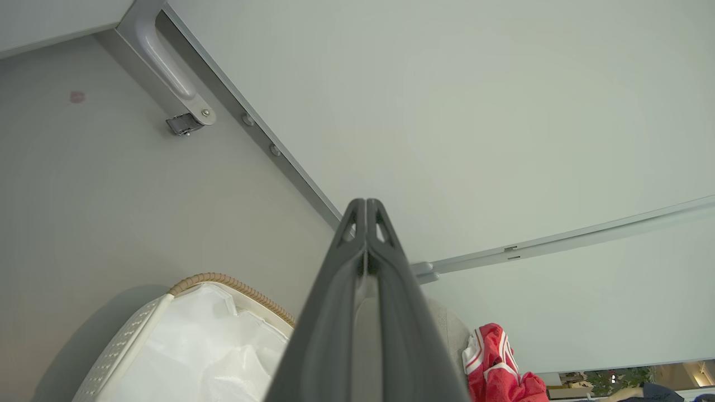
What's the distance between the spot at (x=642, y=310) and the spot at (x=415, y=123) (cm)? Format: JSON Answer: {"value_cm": 106.7}
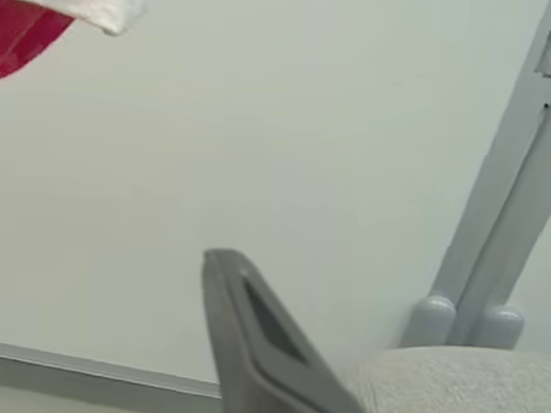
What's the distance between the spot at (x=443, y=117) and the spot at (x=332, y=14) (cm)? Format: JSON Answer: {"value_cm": 13.8}
